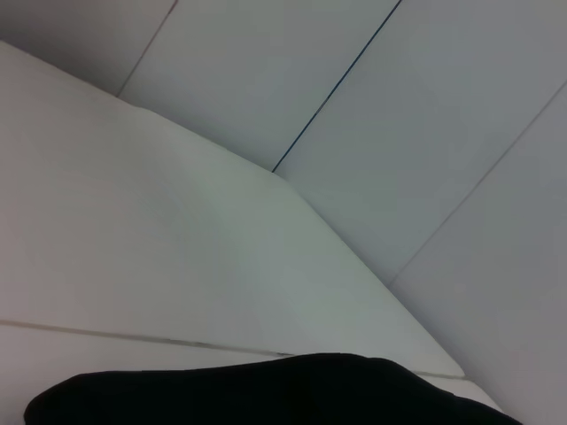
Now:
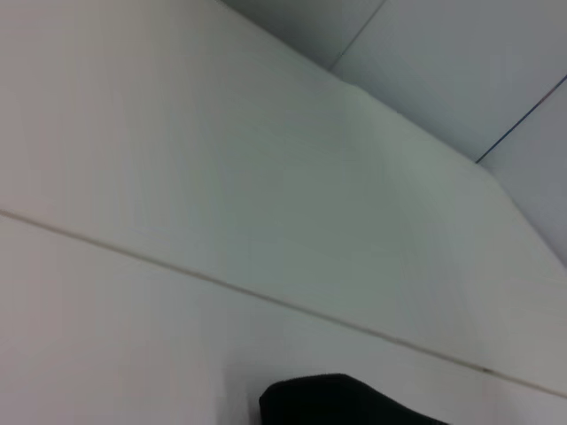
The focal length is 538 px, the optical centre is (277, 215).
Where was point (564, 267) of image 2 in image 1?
[353, 253]
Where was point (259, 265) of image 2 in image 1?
[37, 294]
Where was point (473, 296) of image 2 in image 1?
[269, 289]
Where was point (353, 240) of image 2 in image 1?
[146, 256]
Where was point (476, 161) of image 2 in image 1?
[271, 170]
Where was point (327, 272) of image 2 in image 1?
[117, 290]
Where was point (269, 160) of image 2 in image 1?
[47, 189]
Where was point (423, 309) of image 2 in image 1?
[220, 309]
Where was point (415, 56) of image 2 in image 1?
[199, 78]
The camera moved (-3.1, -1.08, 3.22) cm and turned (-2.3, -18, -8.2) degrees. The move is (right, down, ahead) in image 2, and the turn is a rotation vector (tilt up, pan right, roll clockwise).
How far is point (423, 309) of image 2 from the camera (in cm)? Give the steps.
Same point in image 1: (220, 309)
Lens distortion: small
Without the rotation = (220, 309) rotated by (2.3, 18, 8.2) degrees = (379, 291)
Shift in x = 379 − 423 = -44 px
Pixels from centre = 379 − 277 = 102 px
Depth = (focal length × move right − pixels from centre × move ahead) / shift = (538 × (-3.1) − 102 × 3.22) / (-44) = (-1667.8 − 328.44) / (-44) = -1996.24 / (-44) = 45.4 cm
